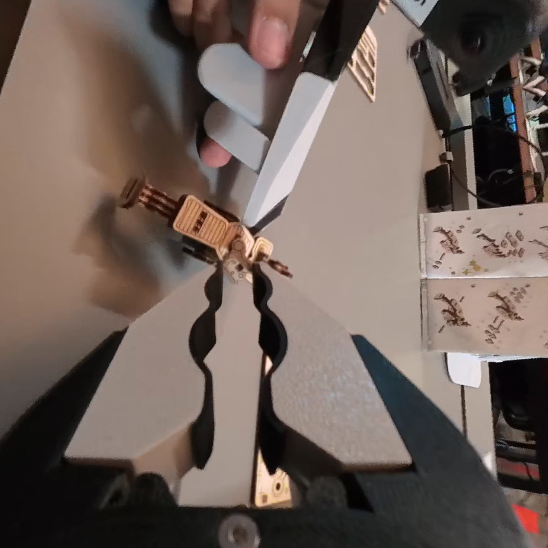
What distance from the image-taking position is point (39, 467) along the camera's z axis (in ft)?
0.18

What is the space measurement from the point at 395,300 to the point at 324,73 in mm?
285

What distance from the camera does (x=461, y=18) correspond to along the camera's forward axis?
19.9 centimetres

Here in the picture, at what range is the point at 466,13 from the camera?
0.645 ft

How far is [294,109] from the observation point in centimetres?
14.7

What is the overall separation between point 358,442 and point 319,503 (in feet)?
0.05

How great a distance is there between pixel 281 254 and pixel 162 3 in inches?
6.28

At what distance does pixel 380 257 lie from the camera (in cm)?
37.2

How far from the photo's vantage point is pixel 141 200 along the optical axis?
0.471 feet

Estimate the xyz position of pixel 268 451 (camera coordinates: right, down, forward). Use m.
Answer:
(-0.002, 0.040, 0.075)

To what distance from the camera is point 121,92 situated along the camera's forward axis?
16.8cm

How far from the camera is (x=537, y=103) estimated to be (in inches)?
75.21

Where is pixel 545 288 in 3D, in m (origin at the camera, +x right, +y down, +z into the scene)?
(0.289, 0.019, 0.409)

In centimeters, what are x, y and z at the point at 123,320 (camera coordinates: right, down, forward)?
(-6.9, 2.2, 15.0)

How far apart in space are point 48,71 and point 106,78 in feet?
0.09

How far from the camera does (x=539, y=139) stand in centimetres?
187.8

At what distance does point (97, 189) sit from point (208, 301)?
88 millimetres

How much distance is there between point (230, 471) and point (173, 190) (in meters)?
0.15
